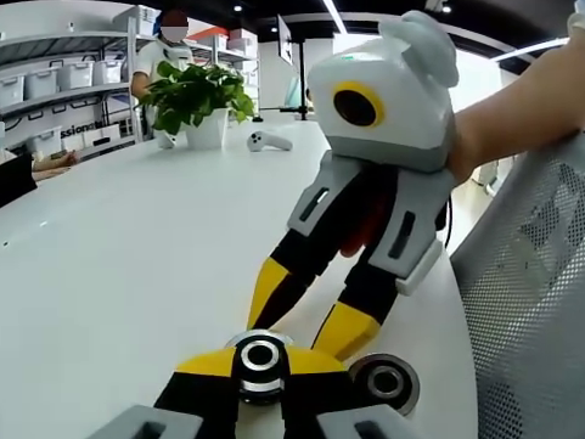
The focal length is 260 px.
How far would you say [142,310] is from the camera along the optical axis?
16.2 centimetres

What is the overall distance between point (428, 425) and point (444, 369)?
0.140 feet

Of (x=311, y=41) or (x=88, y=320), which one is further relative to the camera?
(x=311, y=41)

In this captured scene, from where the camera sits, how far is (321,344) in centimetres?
11.5

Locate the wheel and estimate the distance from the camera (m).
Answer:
[259, 356], 0.118 m

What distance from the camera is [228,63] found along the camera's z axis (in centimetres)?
389.4

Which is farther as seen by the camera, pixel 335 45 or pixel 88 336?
pixel 335 45

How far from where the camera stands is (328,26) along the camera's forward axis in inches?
173.15

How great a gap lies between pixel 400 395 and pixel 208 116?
784mm

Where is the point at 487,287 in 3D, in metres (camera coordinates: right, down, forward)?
(0.177, 0.057, 0.176)

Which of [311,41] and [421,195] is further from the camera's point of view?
[311,41]

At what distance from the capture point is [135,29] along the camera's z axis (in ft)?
5.510

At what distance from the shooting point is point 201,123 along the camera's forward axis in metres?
0.709

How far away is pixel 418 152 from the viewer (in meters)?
0.116

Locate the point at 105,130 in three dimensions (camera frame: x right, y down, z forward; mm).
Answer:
(-1822, -917, 1937)

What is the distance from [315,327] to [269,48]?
6.204 metres

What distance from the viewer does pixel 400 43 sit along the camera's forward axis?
3.77 inches

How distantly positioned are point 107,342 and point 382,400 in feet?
0.572
